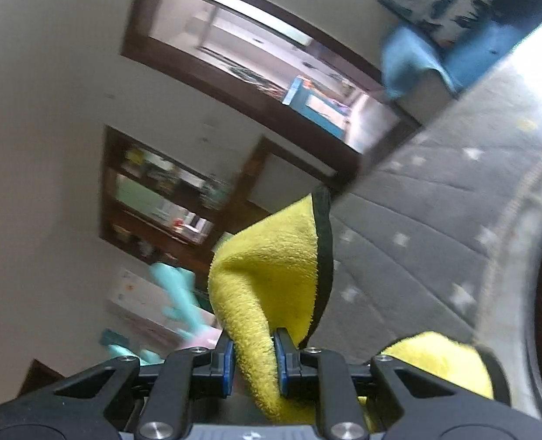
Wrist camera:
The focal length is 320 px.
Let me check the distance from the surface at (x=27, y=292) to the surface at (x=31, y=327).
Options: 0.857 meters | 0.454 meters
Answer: 0.454 meters
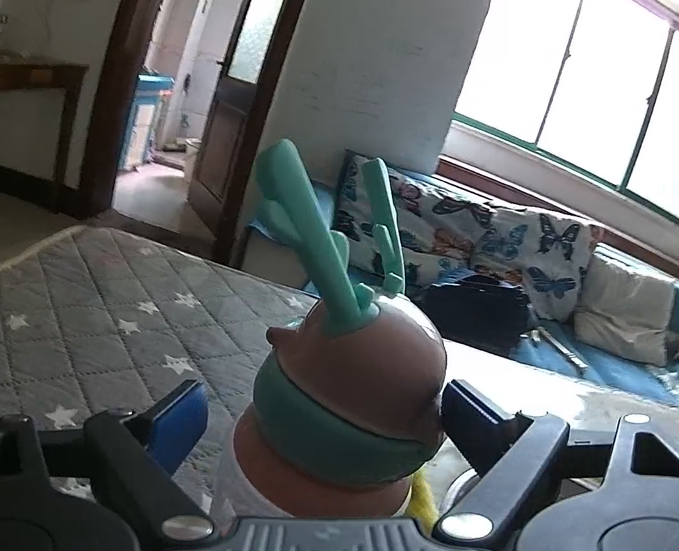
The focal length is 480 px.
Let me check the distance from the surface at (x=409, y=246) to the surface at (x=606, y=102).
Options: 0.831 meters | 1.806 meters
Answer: 1.806 meters
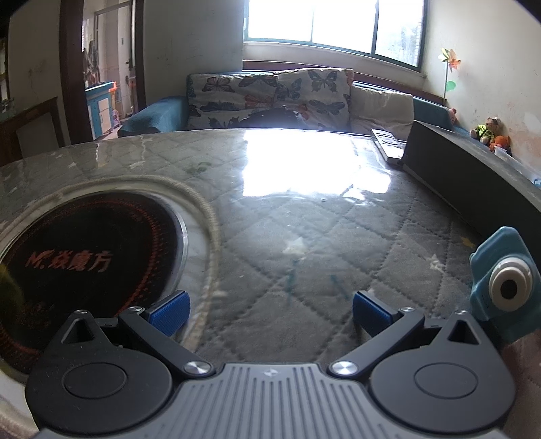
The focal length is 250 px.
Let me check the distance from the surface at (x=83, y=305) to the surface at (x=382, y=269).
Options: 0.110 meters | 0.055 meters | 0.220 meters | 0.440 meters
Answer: 0.220 meters
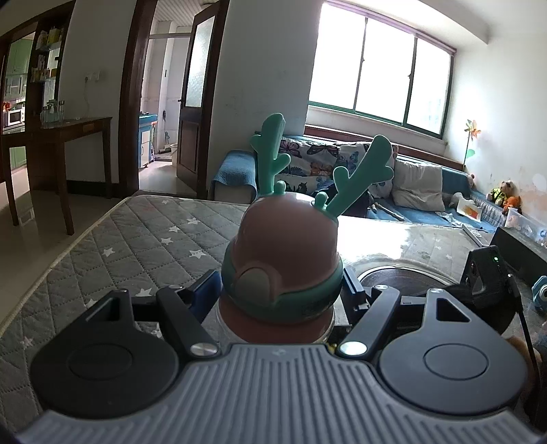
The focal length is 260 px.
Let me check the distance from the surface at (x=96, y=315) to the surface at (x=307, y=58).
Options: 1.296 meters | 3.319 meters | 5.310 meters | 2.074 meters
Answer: 2.074 meters
